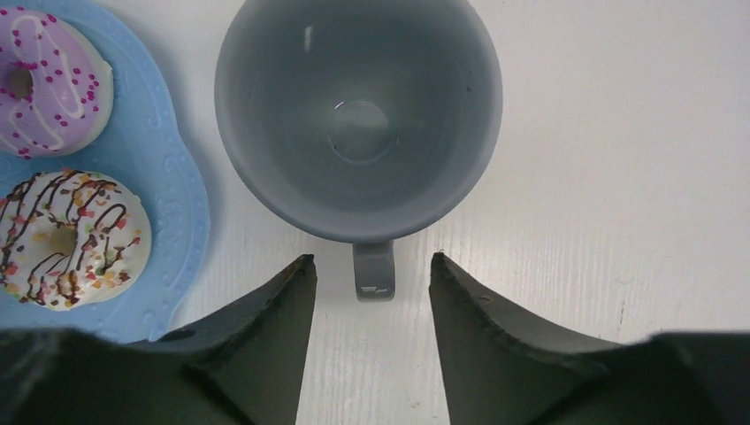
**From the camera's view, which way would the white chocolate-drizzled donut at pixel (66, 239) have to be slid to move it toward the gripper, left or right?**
right

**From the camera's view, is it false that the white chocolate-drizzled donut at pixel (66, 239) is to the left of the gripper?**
no

